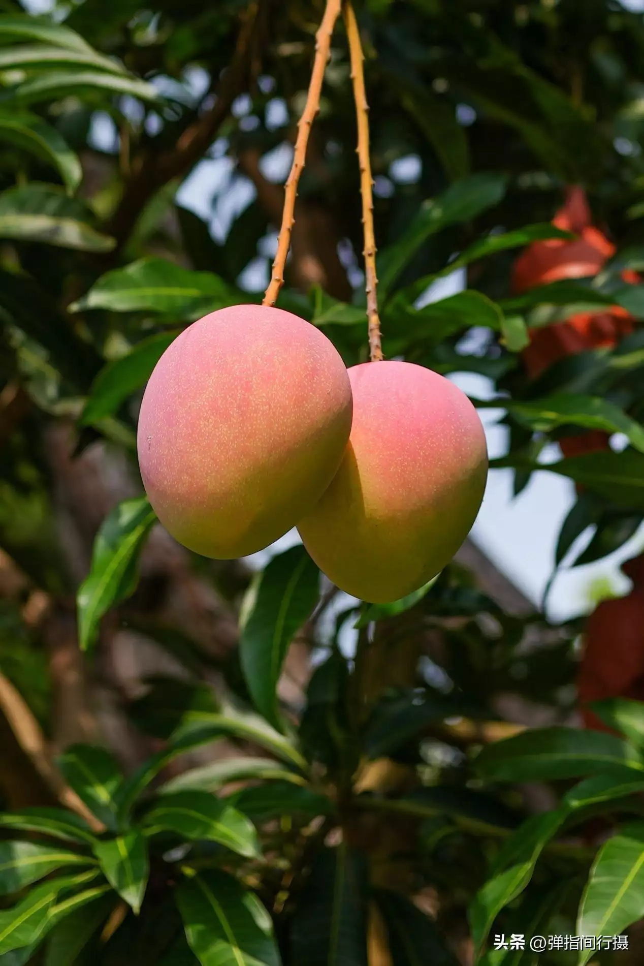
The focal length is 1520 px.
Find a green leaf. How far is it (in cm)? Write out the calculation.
Location: (276, 624)
Edges: (255, 705), (297, 547)
Size in the image = sqrt((297 - 255)^2 + (705 - 547)^2) = 163 px
True size ≈ 9.6 cm
Depth = focal length * true size / size in the image = 1520 * 9.6 / 163 = 89.5 cm
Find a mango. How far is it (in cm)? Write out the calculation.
Location: (242, 429)
Edges: (197, 553), (284, 311)
Size in the image = sqrt((284 - 197)^2 + (553 - 311)^2) = 257 px
True size ≈ 10.6 cm
Depth = focal length * true size / size in the image = 1520 * 10.6 / 257 = 62.7 cm
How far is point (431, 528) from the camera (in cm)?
65.0
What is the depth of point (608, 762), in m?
0.902
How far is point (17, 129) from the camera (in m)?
0.958
